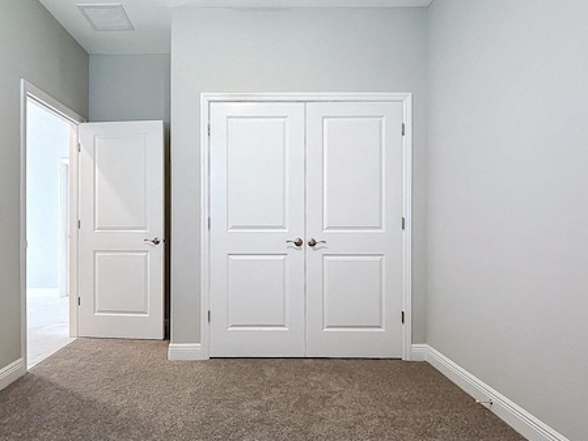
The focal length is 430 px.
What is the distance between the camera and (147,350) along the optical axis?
3466mm

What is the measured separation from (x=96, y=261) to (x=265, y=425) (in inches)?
95.0

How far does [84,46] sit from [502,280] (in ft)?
13.0

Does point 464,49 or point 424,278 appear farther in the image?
point 424,278

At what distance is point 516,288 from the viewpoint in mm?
2301

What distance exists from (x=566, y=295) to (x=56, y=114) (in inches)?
145

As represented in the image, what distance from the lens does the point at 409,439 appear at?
82.7 inches

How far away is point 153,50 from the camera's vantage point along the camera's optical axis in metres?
4.06

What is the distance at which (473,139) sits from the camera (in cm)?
273

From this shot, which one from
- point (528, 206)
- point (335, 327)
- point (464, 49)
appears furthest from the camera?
point (335, 327)

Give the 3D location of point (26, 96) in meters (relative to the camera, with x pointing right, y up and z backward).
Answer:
(-1.90, 0.88, -2.87)

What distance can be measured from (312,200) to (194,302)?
1198 millimetres

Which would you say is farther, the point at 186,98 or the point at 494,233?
the point at 186,98

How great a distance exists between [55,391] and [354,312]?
7.01ft

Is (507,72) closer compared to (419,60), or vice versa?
(507,72)

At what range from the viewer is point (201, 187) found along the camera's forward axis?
10.6ft

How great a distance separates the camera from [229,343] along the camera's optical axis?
3.28 meters

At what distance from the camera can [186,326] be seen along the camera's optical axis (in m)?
3.23

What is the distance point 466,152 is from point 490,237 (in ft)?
1.92

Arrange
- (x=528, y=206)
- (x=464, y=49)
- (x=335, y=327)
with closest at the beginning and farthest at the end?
(x=528, y=206)
(x=464, y=49)
(x=335, y=327)

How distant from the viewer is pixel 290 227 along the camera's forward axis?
3.31m

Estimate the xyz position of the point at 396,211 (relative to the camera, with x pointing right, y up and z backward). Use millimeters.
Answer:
(772, 71, -3389)

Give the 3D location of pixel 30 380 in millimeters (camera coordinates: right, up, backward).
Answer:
(-1761, -1069, -2714)
